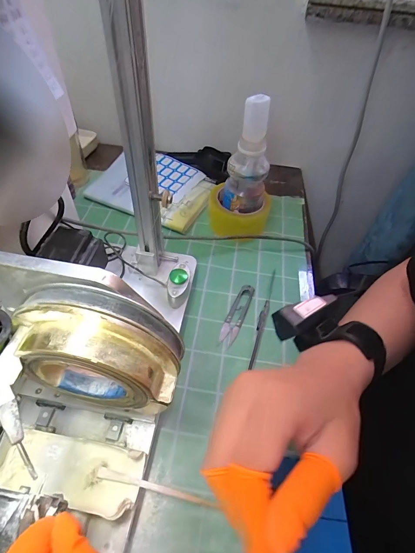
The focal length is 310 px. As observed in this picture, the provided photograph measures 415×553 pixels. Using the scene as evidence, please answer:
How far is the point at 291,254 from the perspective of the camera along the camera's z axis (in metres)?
0.50

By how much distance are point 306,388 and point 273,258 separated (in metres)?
0.33

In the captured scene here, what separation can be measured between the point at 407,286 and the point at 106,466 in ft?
1.15

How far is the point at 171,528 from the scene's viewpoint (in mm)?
278

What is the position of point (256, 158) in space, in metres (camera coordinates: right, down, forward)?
(0.068, -0.166, 0.432)

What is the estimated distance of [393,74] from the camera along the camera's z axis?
0.50m

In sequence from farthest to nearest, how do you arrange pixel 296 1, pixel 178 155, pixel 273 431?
pixel 178 155
pixel 296 1
pixel 273 431

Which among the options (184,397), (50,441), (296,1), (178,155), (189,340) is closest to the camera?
(50,441)

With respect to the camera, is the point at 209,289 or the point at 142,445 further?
the point at 209,289

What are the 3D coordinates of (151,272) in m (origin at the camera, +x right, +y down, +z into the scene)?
(-0.078, -0.005, 0.431)

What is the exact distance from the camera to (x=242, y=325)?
0.41 m

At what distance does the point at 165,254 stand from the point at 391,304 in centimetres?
29.2

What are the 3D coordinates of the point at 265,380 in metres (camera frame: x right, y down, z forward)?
(0.036, 0.064, 0.190)

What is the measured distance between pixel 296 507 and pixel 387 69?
0.60 metres

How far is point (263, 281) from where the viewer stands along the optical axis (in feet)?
1.52

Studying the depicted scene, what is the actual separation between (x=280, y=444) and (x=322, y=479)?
1.04 inches

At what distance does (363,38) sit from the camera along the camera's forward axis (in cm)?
45.3

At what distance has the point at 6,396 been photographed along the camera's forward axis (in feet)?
0.59

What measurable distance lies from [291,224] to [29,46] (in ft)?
1.40

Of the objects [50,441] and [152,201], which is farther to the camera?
[152,201]

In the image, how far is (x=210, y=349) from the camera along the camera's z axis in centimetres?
39.0

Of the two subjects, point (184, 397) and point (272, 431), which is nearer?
point (272, 431)

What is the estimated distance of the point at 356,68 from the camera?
20.15 inches
